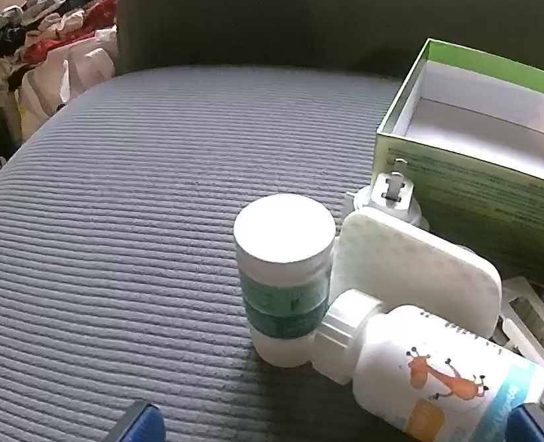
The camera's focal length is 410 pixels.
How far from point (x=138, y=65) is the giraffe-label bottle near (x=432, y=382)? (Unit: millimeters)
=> 589
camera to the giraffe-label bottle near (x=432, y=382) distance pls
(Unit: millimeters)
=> 129
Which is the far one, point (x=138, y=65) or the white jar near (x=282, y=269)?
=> point (x=138, y=65)
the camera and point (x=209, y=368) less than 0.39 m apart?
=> Yes.
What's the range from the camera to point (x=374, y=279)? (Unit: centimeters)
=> 18.1
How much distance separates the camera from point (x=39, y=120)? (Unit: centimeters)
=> 59.4
